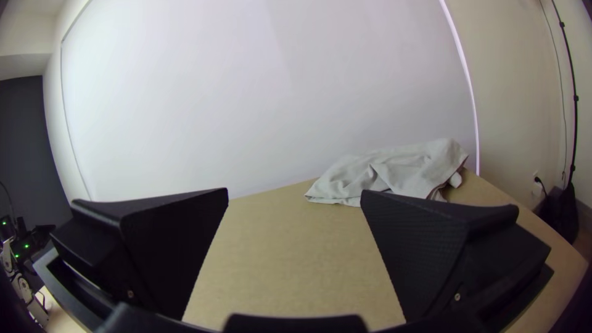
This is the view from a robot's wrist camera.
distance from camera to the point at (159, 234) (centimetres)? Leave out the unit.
5
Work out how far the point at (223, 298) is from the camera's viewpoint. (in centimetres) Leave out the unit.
22
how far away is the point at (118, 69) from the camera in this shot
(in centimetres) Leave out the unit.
58
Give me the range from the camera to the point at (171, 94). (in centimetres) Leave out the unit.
58
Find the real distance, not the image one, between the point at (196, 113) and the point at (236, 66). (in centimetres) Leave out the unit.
19
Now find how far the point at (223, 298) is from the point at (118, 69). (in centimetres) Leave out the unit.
86
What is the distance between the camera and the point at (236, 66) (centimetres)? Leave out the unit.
56
